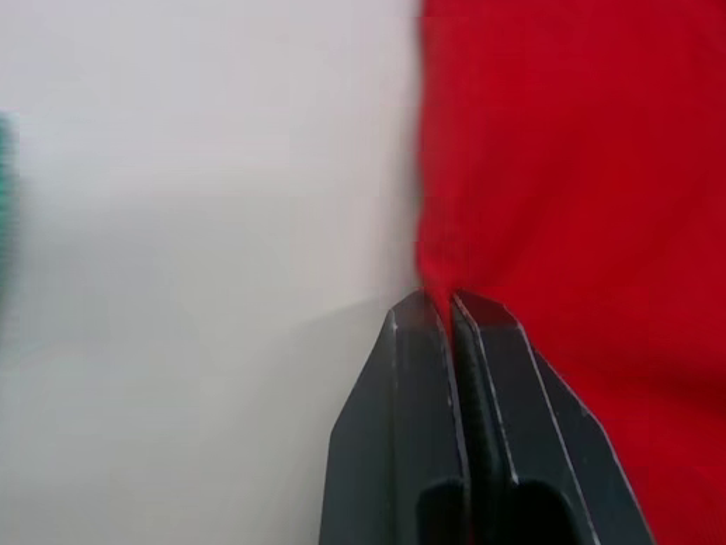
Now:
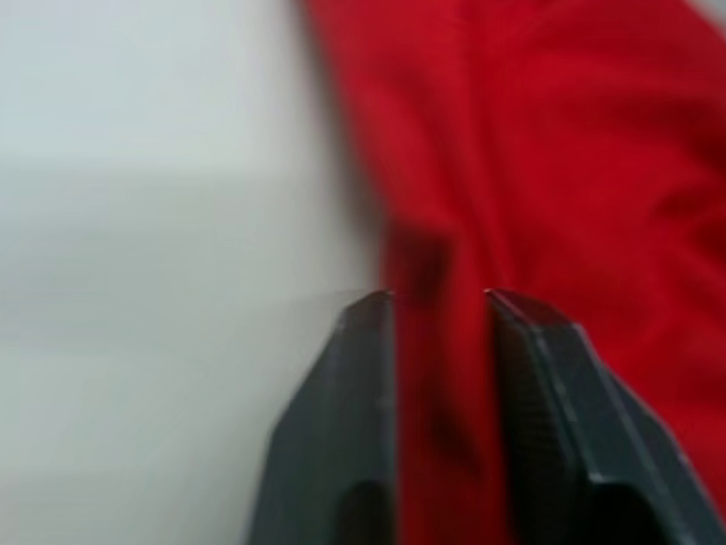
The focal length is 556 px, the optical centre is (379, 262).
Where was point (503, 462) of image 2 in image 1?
on the gripper
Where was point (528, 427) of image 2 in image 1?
on the gripper
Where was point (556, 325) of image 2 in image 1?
on the gripper
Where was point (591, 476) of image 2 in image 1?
on the gripper
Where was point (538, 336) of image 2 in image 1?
on the gripper
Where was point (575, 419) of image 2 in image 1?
on the gripper
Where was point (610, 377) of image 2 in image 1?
on the gripper
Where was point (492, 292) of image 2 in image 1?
on the gripper
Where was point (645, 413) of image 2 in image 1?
on the gripper
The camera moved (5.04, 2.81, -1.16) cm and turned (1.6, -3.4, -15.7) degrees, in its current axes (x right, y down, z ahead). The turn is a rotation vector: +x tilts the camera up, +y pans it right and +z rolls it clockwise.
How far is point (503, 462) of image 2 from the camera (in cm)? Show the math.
Match in image 1: it moves with the camera, so can't triangulate
Depth by eye ≈ 7.5 cm
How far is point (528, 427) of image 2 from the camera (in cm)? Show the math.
Match in image 1: it moves with the camera, so can't triangulate
Depth by eye ≈ 6.9 cm
